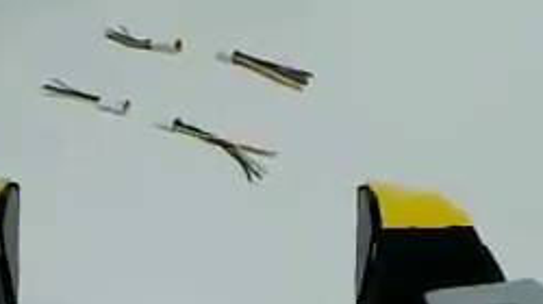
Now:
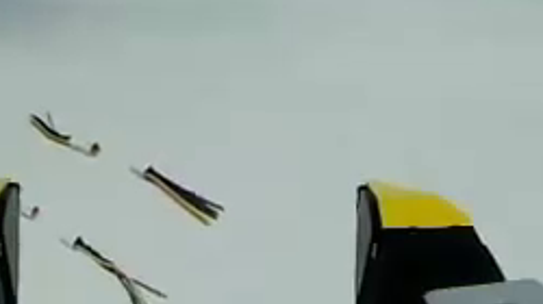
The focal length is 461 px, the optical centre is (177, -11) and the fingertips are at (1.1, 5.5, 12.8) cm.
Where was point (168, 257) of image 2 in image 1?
[269, 120]
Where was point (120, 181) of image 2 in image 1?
[208, 67]
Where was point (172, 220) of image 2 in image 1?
[266, 90]
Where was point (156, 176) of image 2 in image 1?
[243, 57]
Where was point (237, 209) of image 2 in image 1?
[323, 77]
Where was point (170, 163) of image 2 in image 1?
[252, 47]
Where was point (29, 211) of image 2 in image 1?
[119, 108]
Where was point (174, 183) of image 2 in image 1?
[262, 60]
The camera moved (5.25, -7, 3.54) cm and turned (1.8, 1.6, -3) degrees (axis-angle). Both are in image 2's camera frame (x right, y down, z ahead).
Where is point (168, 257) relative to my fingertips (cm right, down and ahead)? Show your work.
Match in image 1: (269, 120)
Lens distortion: too large to triangulate
Depth ≈ 25.8 cm
Right of the camera ≈ -0.6 cm
Down from the camera ≈ 17.1 cm
From the fingertips = (right, down, depth) - fingertips = (-0.6, 17.1, 25.8) - (1.1, 5.5, 12.8) = (-1.7, 11.6, 13.0) cm
Between the fingers? no
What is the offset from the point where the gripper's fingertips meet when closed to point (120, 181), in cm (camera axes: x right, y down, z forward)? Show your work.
Match in image 1: (208, 67)
Lens distortion: too large to triangulate
Depth ≈ 32.6 cm
Right of the camera ≈ -4.4 cm
Down from the camera ≈ 14.5 cm
From the fingertips = (right, down, depth) - fingertips = (-4.4, 14.5, 32.6) - (1.1, 5.5, 12.8) = (-5.5, 9.0, 19.8) cm
Between the fingers? no
